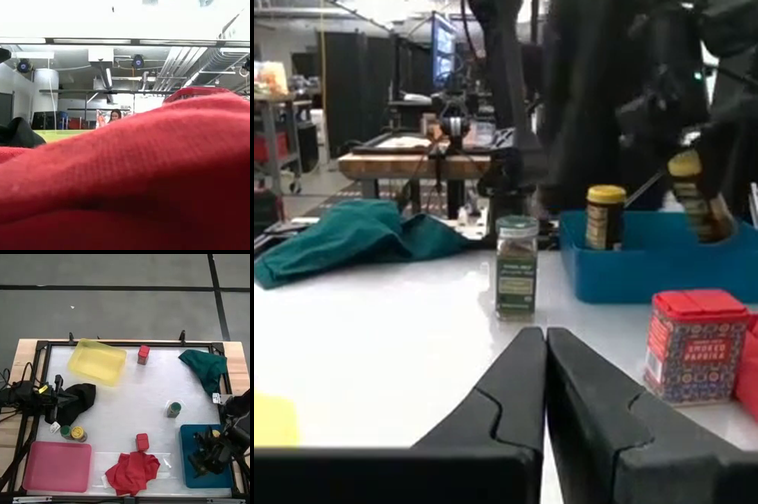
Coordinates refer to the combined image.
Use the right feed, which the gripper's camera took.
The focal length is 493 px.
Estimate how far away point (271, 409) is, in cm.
30.8
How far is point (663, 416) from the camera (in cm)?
6.5
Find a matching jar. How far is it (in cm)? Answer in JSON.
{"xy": [605, 218], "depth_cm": 58.8}
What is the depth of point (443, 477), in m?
0.034
